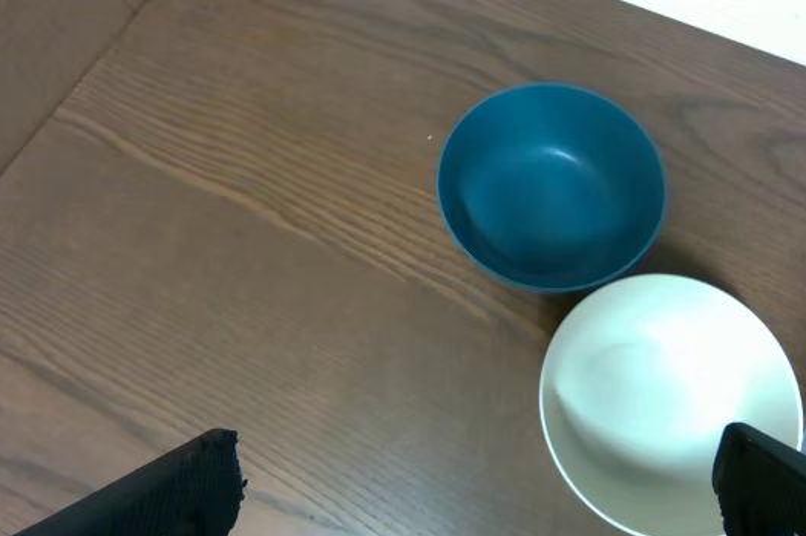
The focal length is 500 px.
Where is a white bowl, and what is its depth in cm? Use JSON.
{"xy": [667, 366], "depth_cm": 38.5}
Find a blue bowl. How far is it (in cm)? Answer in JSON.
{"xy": [550, 175], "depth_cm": 43.4}
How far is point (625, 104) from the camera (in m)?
0.46
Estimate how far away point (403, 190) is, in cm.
43.3
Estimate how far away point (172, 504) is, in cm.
7.6
